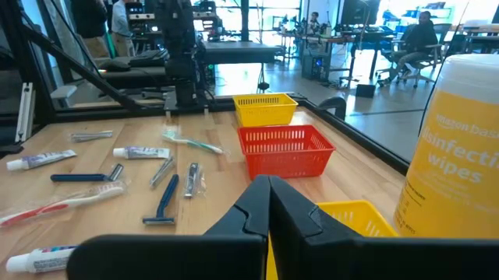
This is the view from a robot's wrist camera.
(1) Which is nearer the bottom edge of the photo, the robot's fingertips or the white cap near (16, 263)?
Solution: The white cap near (16, 263)
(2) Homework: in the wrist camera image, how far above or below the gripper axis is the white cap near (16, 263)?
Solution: Down: 5.9 in
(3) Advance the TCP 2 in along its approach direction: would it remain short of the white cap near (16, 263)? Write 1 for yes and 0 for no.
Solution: 1
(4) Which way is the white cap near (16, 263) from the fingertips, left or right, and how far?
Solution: Left: 9.6 in
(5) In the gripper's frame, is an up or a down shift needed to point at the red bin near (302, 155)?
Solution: Down
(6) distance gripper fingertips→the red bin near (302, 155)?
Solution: 12.2 in
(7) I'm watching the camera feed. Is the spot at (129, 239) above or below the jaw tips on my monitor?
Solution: Below
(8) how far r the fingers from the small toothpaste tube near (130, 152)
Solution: 17.1 in
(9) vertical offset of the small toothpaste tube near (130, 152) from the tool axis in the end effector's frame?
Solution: Down: 5.2 in
